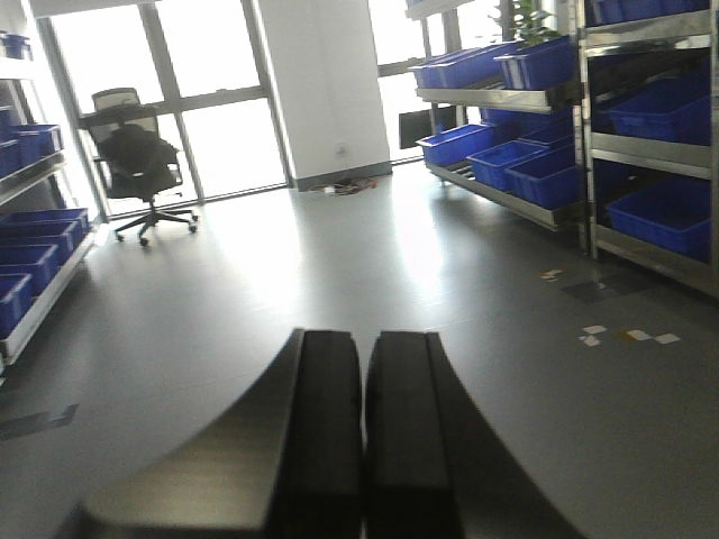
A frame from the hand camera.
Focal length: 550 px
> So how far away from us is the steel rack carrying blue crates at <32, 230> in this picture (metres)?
3.16 m
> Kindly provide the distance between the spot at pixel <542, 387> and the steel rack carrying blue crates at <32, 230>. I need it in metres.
2.86 m
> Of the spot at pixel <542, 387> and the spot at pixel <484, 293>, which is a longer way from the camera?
the spot at pixel <484, 293>
